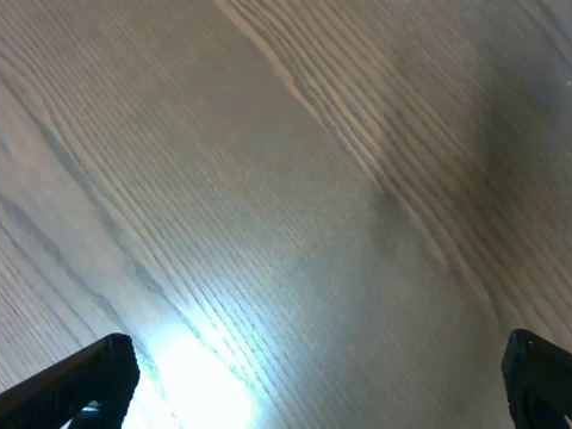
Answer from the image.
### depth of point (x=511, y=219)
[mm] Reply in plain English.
From the lens, point (x=511, y=219) is about 306 mm away.

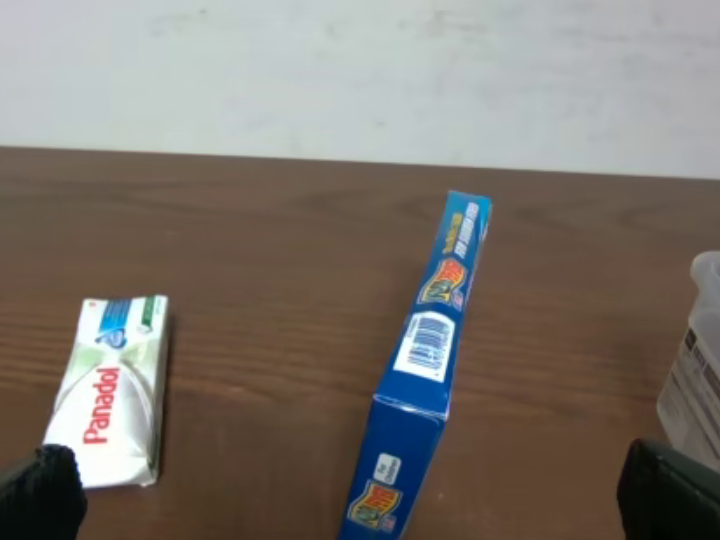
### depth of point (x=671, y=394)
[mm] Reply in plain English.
From the lens, point (x=671, y=394) is about 316 mm away.

